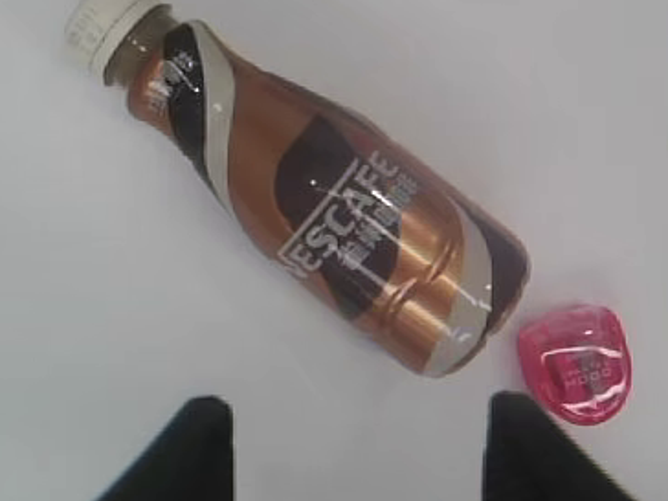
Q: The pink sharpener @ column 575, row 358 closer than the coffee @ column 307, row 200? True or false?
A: false
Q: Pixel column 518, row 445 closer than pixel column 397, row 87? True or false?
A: true
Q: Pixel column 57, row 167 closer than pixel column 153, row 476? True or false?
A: false
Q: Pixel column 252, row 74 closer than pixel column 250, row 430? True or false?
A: true
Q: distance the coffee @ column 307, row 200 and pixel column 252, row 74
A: 4.6 centimeters
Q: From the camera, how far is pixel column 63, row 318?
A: 32.4 centimeters
